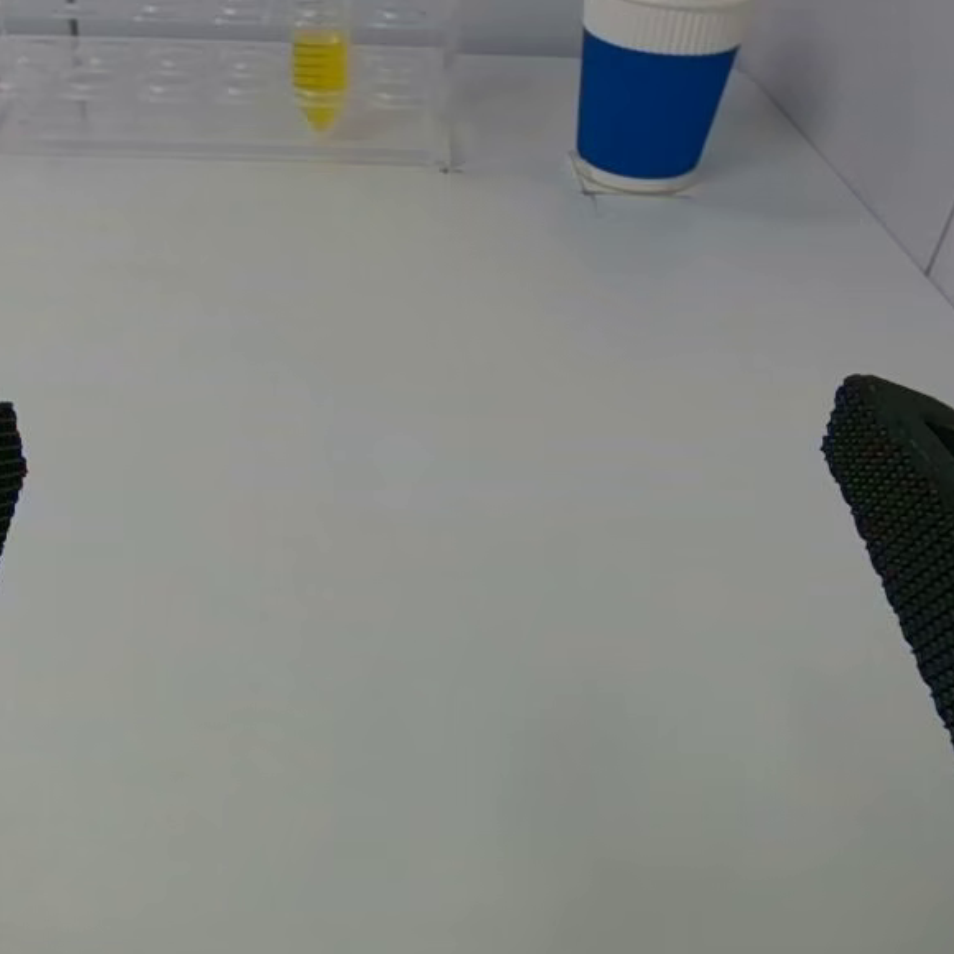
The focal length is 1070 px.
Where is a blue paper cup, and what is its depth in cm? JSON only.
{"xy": [658, 41], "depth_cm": 45.3}
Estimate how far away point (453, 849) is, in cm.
23.3
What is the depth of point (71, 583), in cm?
29.4
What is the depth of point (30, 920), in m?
0.218
